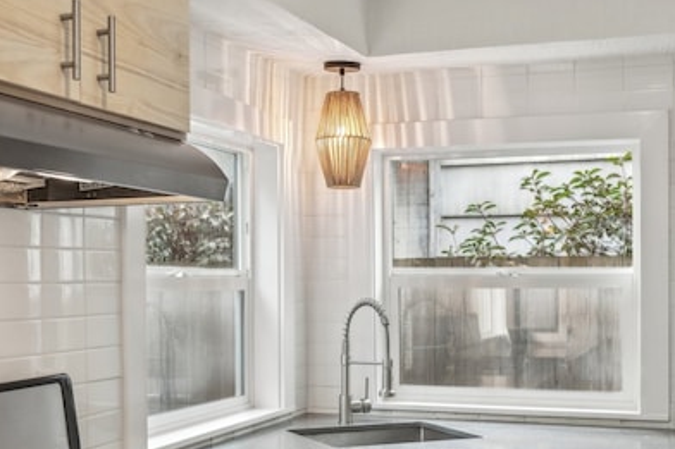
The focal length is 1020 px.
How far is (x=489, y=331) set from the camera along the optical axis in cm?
376

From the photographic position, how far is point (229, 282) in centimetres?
352

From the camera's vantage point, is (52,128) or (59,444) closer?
(52,128)

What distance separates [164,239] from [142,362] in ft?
1.62

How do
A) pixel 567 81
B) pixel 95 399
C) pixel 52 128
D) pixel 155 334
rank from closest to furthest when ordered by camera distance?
pixel 52 128 < pixel 95 399 < pixel 155 334 < pixel 567 81

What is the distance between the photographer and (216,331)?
3.43 m

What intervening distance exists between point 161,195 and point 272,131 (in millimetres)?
1440

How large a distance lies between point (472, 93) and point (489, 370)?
3.32ft

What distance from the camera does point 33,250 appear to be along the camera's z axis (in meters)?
2.34

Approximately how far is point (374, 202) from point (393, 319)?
45 centimetres

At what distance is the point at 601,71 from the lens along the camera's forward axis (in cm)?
357

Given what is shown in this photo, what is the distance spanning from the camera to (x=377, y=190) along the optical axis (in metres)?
3.87

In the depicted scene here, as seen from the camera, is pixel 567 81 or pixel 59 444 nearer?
pixel 59 444

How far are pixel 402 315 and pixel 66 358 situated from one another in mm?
1682

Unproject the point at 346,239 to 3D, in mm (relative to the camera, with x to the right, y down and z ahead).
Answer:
(36, 59, 3856)

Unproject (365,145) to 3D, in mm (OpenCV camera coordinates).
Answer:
(100, -276, 3597)

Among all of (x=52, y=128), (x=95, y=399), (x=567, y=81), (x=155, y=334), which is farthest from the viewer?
(x=567, y=81)

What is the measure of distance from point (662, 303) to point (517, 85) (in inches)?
36.1

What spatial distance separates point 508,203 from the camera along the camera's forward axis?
12.4ft

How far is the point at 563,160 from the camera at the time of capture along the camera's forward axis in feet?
12.1

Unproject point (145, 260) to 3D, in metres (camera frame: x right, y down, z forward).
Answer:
(-0.52, 0.10, 2.79)

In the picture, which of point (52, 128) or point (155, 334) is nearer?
point (52, 128)

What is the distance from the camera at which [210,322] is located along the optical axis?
340cm
